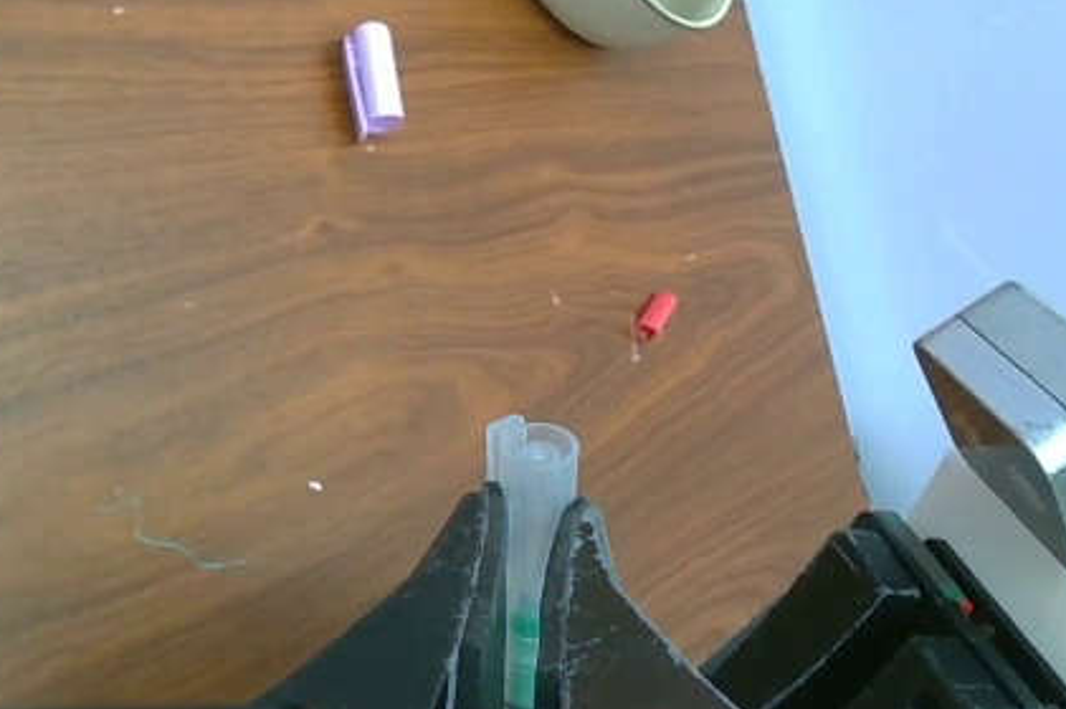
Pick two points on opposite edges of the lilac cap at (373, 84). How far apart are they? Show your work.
True size ≈ 4.3 cm
Endpoints: (363, 24), (382, 134)
Size in the image = sqrt((382 - 363)^2 + (134 - 24)^2) = 112 px
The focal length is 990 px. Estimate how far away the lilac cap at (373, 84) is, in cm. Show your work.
Depth = focal length * true size / size in the image = 990 * 4.3 / 112 = 38.0 cm
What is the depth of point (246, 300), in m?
0.348
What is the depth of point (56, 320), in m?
0.297
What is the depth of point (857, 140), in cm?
72.5
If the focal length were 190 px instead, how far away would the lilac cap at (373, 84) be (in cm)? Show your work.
Depth = focal length * true size / size in the image = 190 * 4.3 / 112 = 7.3 cm
